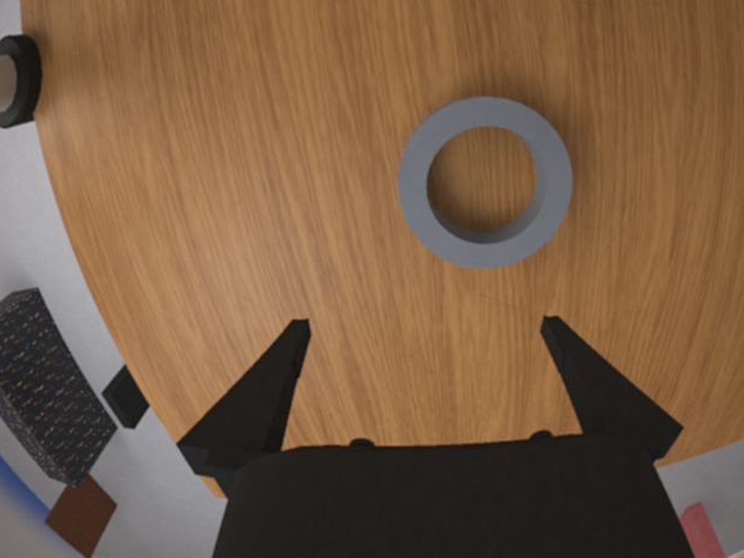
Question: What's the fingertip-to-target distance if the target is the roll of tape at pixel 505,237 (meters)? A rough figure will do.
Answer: 0.14 metres.

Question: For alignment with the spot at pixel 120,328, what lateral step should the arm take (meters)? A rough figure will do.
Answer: 0.30 metres to the left.

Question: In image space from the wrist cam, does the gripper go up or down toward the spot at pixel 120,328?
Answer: Down.

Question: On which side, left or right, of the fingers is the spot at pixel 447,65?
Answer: Right.

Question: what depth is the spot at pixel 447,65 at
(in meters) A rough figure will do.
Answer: 0.22 metres.

